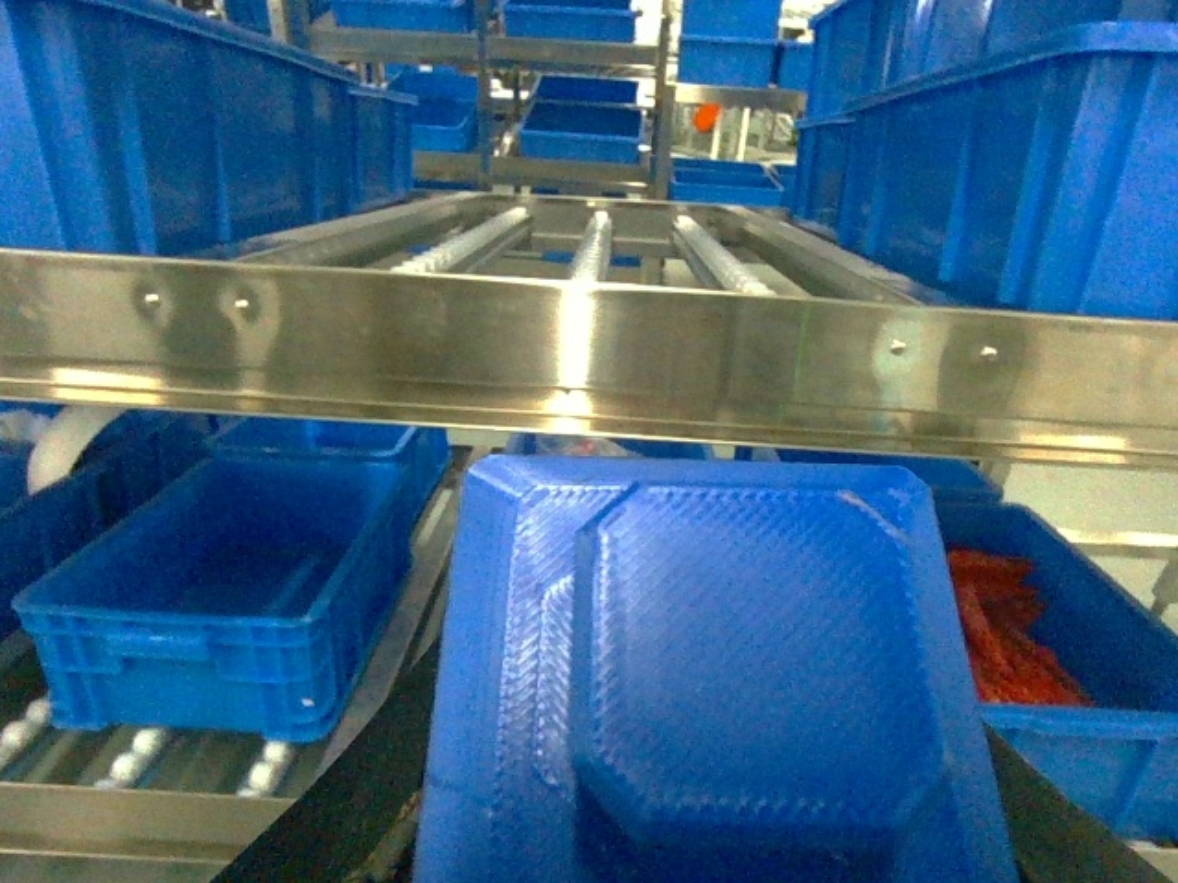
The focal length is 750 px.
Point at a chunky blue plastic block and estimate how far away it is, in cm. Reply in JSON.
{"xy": [705, 679], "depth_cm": 6.3}
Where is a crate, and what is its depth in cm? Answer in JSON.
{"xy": [166, 129], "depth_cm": 48.9}
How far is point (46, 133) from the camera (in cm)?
42.7
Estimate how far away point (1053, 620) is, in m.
1.001
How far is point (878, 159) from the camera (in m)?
0.720
